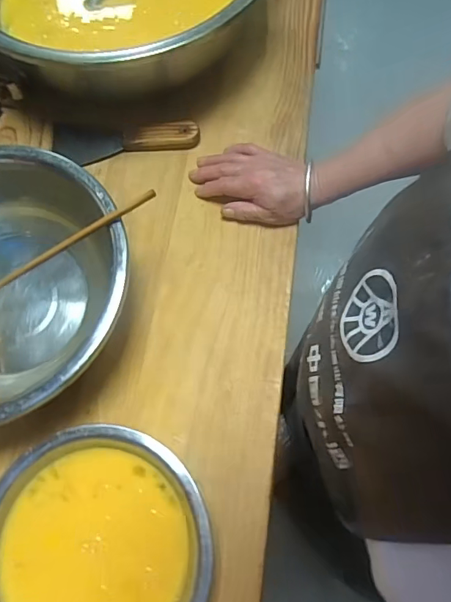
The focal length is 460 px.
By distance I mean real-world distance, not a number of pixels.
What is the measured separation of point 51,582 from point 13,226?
0.341 meters

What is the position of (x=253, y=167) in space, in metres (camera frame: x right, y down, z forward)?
(0.031, -0.147, 0.497)

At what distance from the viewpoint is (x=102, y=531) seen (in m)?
0.396

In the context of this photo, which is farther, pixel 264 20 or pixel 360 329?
pixel 264 20

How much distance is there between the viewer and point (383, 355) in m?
0.249

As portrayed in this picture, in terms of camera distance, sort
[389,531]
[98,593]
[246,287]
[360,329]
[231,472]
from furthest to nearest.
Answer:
[246,287] → [231,472] → [98,593] → [360,329] → [389,531]

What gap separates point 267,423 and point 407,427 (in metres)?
0.230

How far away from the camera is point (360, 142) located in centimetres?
46.2

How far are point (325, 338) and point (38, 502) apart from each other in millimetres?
286

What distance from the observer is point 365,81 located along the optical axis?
6.844 feet

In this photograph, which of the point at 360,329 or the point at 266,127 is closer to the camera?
the point at 360,329

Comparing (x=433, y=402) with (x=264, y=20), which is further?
(x=264, y=20)

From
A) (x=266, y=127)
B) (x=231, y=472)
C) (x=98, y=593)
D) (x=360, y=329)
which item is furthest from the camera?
(x=266, y=127)

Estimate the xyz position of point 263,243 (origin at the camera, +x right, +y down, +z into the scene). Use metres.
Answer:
(0.043, -0.066, 0.513)

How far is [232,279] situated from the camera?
50.6 cm

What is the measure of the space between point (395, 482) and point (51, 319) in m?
0.379

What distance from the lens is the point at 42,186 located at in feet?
1.581

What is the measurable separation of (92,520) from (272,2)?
682 mm

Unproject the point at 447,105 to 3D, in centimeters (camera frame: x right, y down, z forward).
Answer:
(20.6, -18.3, 42.4)

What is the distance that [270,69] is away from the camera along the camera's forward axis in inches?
23.81

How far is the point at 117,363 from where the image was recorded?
0.480 meters

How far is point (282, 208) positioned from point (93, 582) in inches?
15.38

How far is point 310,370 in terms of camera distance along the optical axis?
0.341 m
